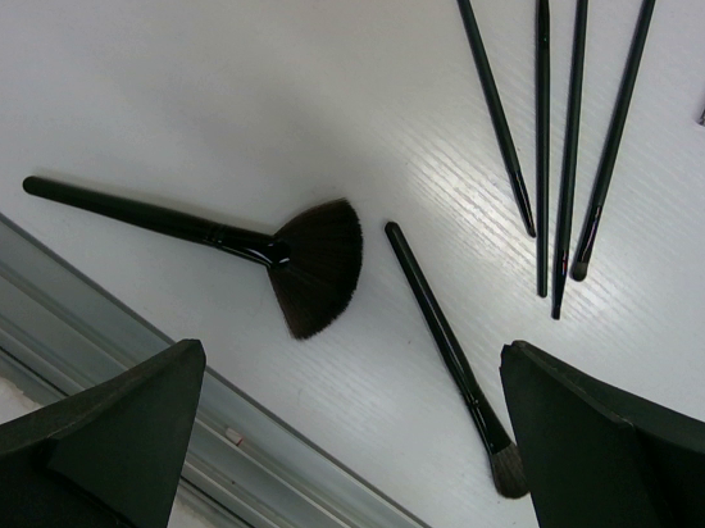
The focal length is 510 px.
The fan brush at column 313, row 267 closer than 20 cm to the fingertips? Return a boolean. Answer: True
